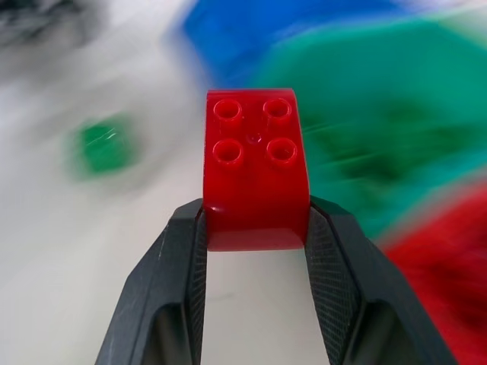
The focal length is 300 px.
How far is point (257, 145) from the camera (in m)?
0.094
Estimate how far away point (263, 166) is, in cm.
9.0
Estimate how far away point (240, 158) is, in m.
0.088
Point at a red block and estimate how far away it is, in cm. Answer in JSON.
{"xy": [256, 169], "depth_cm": 9.0}
